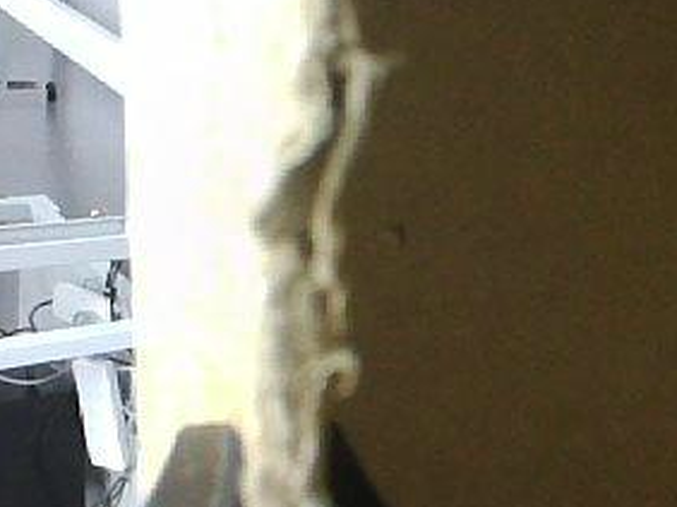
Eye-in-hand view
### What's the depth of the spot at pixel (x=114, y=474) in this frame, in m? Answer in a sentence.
The spot at pixel (x=114, y=474) has a depth from the camera of 2.914 meters.

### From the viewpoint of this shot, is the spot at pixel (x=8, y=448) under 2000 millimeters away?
Nope.

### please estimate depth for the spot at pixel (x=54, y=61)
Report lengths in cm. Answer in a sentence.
The estimated depth of the spot at pixel (x=54, y=61) from the camera is 347.6 centimeters.

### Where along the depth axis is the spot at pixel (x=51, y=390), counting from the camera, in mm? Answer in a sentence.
The spot at pixel (x=51, y=390) lies at roughly 2764 millimeters from the camera.

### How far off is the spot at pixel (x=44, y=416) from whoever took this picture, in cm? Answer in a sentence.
Looking through the camera, the spot at pixel (x=44, y=416) is about 276.8 centimeters away.

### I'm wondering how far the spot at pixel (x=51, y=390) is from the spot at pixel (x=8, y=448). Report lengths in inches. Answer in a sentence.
A string stretched from the spot at pixel (x=8, y=448) to the spot at pixel (x=51, y=390) would measure 6.3 inches.

